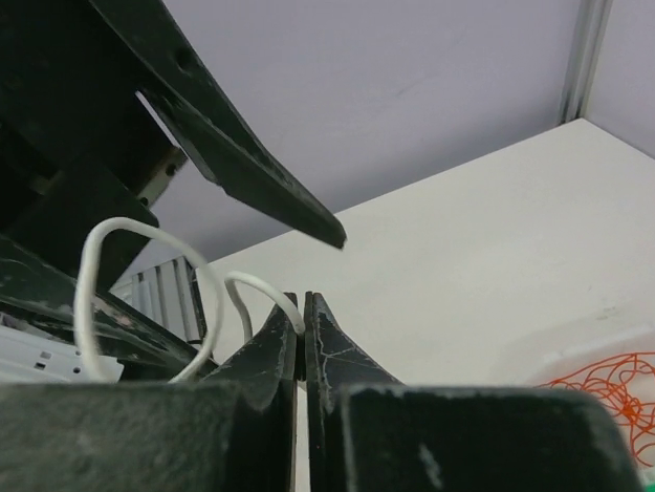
Report the depth value at the point at [627, 57]. Use millimeters.

694 millimeters or so.

Can you tell how far the point at [101, 185] is from the camera (millimeters)?

I'd say 159 millimeters.

Tell me the distance from the viewpoint to the point at [494, 118]. Use millimeters.

Looks like 784 millimeters.

Would the point at [131, 88] be farther from the viewpoint than the point at [397, 109]?

no

Estimate how far from the lens the point at [36, 217] is. Use millimeters.

The camera is 144 millimeters from the point at [36, 217].

